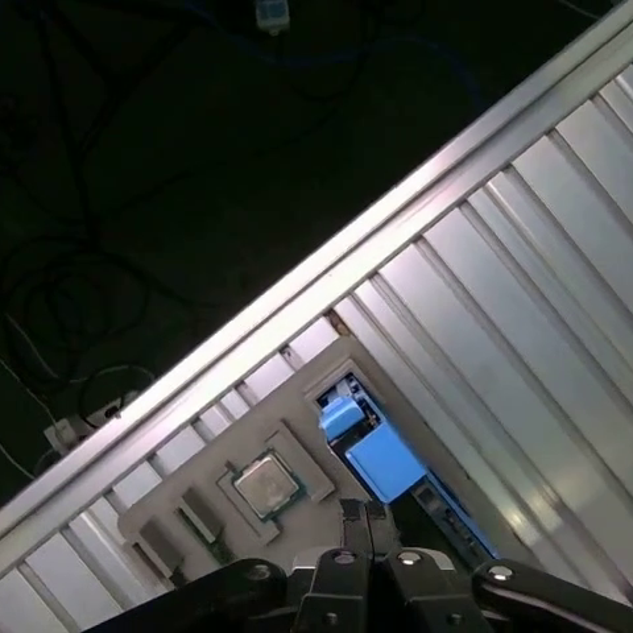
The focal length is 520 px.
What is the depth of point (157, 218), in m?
1.19
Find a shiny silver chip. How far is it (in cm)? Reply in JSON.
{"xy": [267, 484], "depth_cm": 34.2}
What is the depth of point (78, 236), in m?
1.19
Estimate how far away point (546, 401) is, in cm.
36.3
